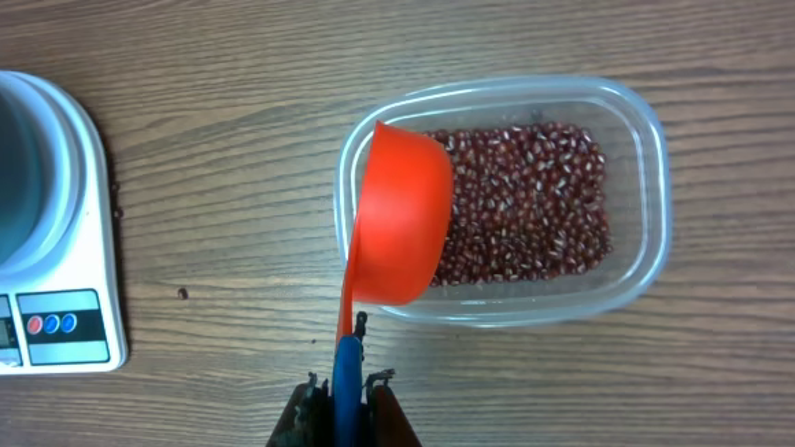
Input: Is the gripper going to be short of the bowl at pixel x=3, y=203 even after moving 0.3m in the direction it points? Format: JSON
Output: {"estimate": false}
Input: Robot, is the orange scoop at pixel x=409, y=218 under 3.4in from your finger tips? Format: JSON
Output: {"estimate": true}
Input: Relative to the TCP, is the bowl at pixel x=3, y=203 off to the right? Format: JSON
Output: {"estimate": false}
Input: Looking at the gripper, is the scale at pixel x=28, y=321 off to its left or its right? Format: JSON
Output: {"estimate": "left"}
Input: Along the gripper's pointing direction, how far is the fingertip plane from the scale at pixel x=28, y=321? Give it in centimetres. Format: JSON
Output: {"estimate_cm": 19.9}
